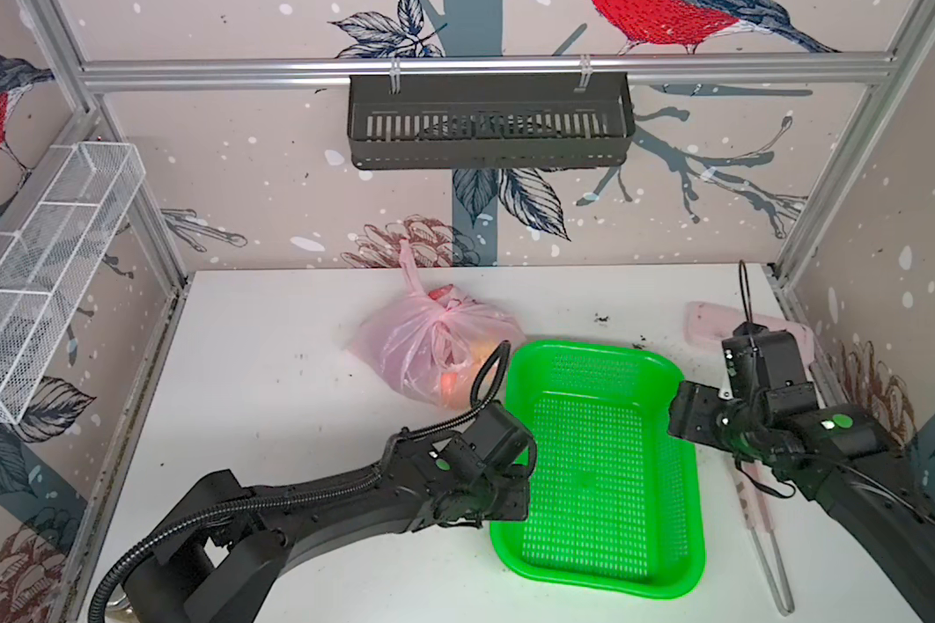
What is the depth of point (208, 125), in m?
1.068
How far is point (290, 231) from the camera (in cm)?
122.7
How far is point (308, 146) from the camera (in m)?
1.089
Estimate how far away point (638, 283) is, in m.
1.278
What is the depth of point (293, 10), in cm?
92.8
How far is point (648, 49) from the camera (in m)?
0.968
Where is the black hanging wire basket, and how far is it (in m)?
(395, 121), 0.974 m
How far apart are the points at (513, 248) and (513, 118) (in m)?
0.263
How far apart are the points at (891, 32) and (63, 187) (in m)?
1.214
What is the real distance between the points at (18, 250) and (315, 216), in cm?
51.2
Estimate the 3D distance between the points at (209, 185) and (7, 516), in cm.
60.7
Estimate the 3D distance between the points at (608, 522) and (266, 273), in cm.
79.9
